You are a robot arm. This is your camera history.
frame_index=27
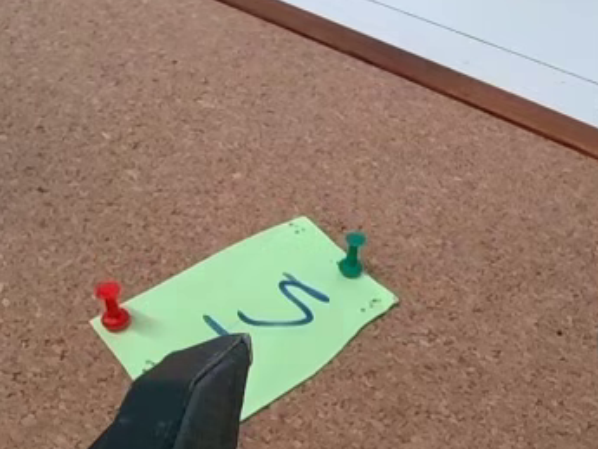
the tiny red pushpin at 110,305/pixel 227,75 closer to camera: the tiny red pushpin at 110,305
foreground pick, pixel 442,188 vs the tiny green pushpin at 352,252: the tiny green pushpin at 352,252
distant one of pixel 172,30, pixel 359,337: pixel 172,30
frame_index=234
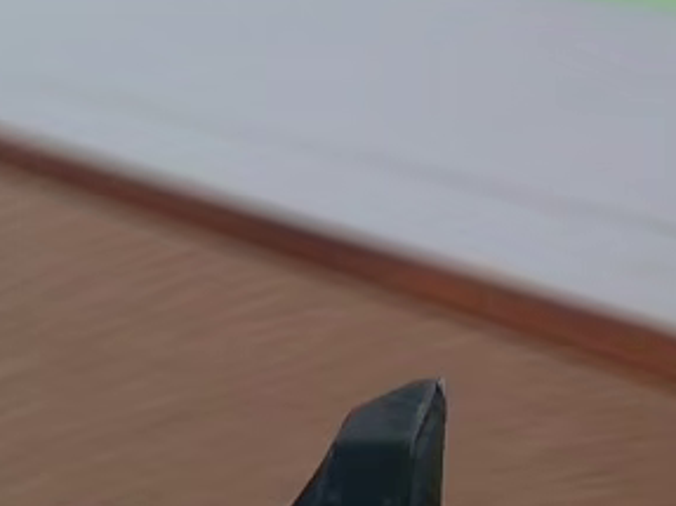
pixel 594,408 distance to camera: 8.4 inches
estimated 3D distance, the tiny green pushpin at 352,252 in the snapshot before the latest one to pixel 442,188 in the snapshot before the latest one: 2.2 inches
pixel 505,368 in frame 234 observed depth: 9.1 inches
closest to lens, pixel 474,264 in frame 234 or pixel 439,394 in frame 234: pixel 439,394 in frame 234
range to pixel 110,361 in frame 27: 7.4 inches
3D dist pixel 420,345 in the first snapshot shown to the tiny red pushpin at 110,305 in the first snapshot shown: 3.4 inches
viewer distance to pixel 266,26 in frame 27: 12.9 inches
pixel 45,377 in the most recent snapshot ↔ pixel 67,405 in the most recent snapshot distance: 0.6 inches
